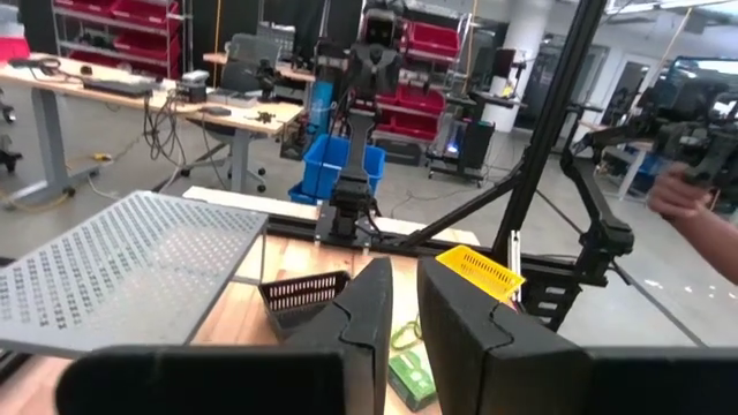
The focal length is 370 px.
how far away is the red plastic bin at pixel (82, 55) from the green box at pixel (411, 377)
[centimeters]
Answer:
I'd say 431.3 centimeters.
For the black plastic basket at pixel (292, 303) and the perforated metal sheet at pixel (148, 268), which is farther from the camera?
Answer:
Farther: the black plastic basket
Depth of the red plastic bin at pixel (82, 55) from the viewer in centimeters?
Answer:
Maybe 341.2 centimeters.
